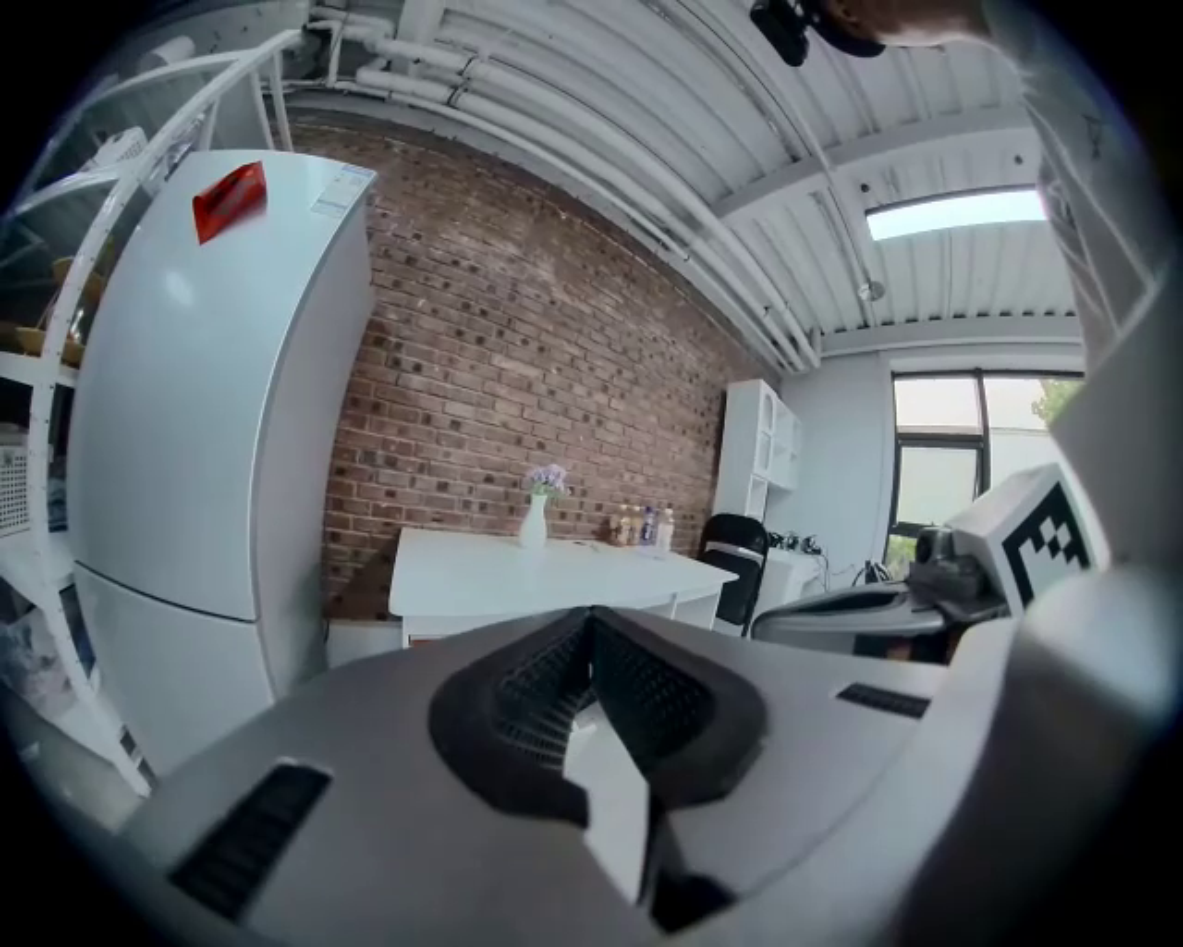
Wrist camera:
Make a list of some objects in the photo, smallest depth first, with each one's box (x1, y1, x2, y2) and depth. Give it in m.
purple flower: [527, 464, 569, 496]; 1.001 m
white flower vase: [518, 494, 549, 549]; 1.008 m
small bottle: [656, 507, 675, 551]; 1.183 m
white cabinet: [754, 549, 823, 616]; 1.384 m
black chair: [697, 514, 769, 636]; 1.477 m
white cabinet: [713, 379, 802, 520]; 1.794 m

